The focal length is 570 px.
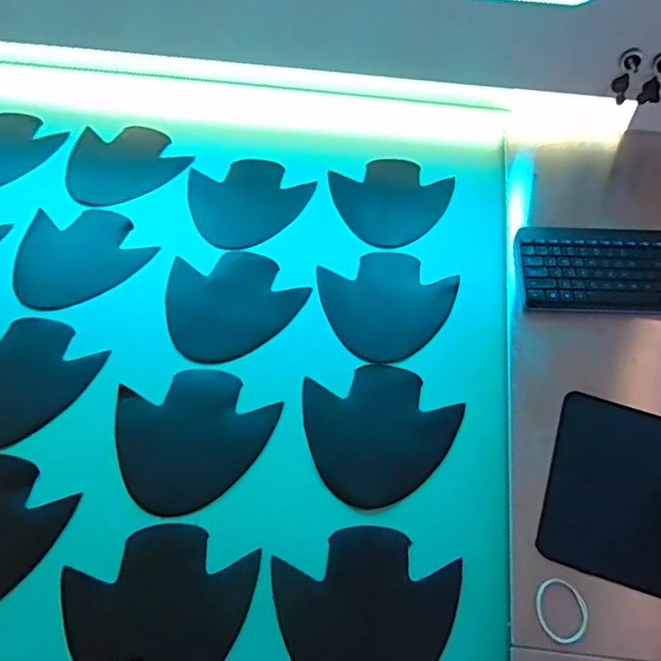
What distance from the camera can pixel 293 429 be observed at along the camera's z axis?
71.2 centimetres

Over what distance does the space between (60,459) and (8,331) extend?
0.217 metres

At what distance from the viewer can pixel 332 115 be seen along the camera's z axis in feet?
3.660

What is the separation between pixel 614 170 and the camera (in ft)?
3.259

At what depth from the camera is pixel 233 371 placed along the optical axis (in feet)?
2.505

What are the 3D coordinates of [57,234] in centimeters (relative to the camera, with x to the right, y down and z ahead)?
(-40.8, -14.3, 91.4)

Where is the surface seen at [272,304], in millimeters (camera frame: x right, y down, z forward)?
(-78, -35, 825)

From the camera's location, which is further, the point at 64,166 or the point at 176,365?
the point at 64,166

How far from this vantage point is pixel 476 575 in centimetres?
60.1

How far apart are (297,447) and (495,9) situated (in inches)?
31.92

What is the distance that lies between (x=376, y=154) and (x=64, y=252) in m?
0.513

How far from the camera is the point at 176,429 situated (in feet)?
2.368

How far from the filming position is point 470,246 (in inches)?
33.91

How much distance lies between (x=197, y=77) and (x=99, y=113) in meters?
0.190

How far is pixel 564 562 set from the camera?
1.920 feet

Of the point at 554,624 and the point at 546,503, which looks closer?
the point at 554,624

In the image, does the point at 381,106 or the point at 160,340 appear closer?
the point at 160,340

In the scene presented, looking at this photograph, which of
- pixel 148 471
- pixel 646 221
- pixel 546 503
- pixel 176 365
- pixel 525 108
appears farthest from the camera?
pixel 525 108

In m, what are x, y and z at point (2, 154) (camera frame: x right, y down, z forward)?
(-0.546, -0.293, 1.031)

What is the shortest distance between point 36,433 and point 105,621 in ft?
0.816

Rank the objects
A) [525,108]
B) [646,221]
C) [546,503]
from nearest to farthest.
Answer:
1. [546,503]
2. [646,221]
3. [525,108]

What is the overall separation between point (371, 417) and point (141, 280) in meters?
0.396

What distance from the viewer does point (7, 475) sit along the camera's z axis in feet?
2.308
